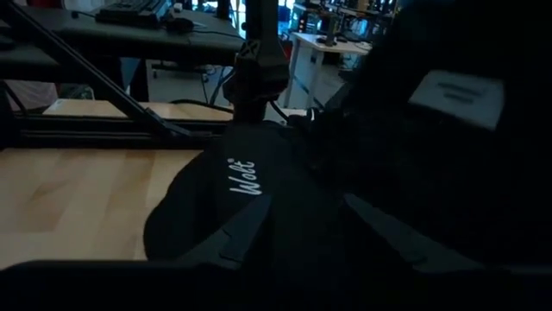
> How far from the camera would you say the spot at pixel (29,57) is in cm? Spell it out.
Sixty-four centimetres.
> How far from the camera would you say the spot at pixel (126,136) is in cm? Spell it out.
Forty-four centimetres.
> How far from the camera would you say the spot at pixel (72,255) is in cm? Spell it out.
Twenty-eight centimetres.
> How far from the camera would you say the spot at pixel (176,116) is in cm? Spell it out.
Fifty-five centimetres.
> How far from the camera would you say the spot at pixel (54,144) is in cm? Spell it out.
Forty-one centimetres.
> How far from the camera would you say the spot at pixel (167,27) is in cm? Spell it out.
Seventy-nine centimetres.
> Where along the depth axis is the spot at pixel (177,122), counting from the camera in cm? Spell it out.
Fifty-one centimetres.
